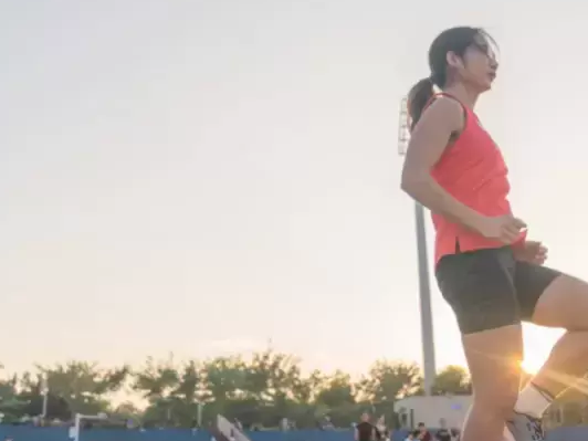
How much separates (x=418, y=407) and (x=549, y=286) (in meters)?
53.2

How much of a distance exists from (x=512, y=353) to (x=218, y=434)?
54.1 metres

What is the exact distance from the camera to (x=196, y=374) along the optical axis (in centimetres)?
7189

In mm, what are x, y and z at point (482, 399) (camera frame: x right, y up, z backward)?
(704, -669, -3028)

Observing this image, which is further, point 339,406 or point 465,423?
point 339,406

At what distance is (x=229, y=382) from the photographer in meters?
71.6

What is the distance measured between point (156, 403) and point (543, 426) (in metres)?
70.6

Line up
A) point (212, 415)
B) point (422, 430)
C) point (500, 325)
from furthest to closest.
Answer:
point (212, 415) > point (422, 430) > point (500, 325)

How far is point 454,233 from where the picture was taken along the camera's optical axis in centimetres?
307

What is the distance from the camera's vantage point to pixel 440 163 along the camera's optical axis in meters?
3.29

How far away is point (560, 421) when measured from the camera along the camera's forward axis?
208 feet

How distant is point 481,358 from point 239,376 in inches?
2779

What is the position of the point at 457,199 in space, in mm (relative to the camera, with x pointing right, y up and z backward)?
(630, 80, -3152)

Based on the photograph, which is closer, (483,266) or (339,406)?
(483,266)

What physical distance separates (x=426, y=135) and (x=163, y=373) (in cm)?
7094

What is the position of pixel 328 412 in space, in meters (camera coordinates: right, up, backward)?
(3.05, -16.71, -70.59)

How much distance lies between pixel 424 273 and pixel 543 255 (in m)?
38.9

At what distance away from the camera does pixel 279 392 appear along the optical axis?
7412 centimetres

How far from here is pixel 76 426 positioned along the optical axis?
1411 inches

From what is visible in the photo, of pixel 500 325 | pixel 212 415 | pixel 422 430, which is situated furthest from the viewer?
pixel 212 415

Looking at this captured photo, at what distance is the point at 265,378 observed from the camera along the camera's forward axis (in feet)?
245

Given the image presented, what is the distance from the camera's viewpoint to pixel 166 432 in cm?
4954

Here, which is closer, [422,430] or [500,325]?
[500,325]
